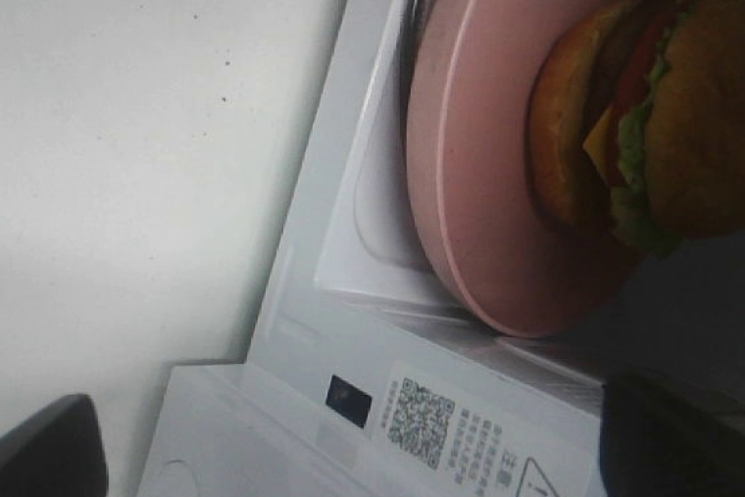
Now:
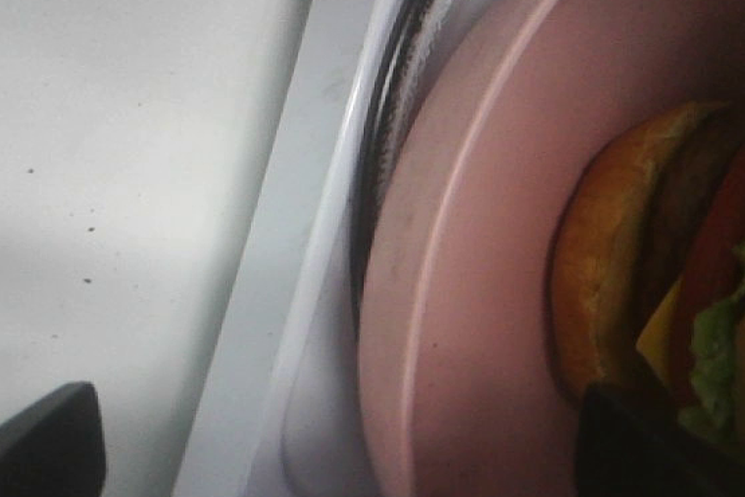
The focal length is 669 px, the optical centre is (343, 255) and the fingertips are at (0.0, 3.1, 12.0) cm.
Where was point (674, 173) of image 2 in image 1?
[612, 39]
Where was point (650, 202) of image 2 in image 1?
[595, 60]
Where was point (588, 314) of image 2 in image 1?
[553, 136]
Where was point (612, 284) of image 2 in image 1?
[570, 113]
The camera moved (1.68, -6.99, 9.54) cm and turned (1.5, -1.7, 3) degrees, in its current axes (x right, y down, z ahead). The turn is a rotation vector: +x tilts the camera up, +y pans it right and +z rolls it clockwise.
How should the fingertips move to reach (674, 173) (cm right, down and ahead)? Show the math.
Match in image 1: (612, 39)
Lens distortion: small
Without the rotation = (612, 39) rotated by (-1.5, 1.7, -3) degrees = (622, 41)
Disparity in y = 41 − 173 = -132 px
Pixels from centre = 41 − 255 = -214 px
Depth = (focal length × move down − pixels from centre × move ahead) ÷ disparity = (669 × (-6.99) − (-214) × 9.54) ÷ (-132) = (-4676.31 − (-2041.56)) ÷ (-132) = -2634.75 ÷ (-132) = 20.0 cm
Right of the camera = (x − centre x) × depth ÷ focal length = (674 − 343) × 20.0 ÷ 669 = 9.9 cm
Down from the camera = (y − centre y) × depth ÷ focal length = (173 − 255) × 20.0 ÷ 669 = -2.5 cm
From the fingertips = (right, down, depth) − fingertips = (9.9, -2.5, 20.0) − (0.0, 3.1, 12.0) = (9.9, -5.6, 8.0) cm
Between the fingers? no
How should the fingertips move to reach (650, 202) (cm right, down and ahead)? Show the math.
Match in image 1: (595, 60)
Lens distortion: small
Without the rotation = (595, 60) rotated by (-1.5, 1.7, -3) degrees = (606, 63)
Disparity in y = 63 − 202 = -139 px
Pixels from centre = 63 − 255 = -192 px
Depth = (focal length × move down − pixels from centre × move ahead) ÷ disparity = (669 × (-6.99) − (-192) × 9.54) ÷ (-139) = (-4676.31 − (-1831.68)) ÷ (-139) = -2844.63 ÷ (-139) = 20.5 cm
Right of the camera = (x − centre x) × depth ÷ focal length = (650 − 343) × 20.5 ÷ 669 = 9.4 cm
Down from the camera = (y − centre y) × depth ÷ focal length = (202 − 255) × 20.5 ÷ 669 = -1.6 cm
From the fingertips = (right, down, depth) − fingertips = (9.4, -1.6, 20.5) − (0.0, 3.1, 12.0) = (9.4, -4.7, 8.5) cm
Between the fingers? no
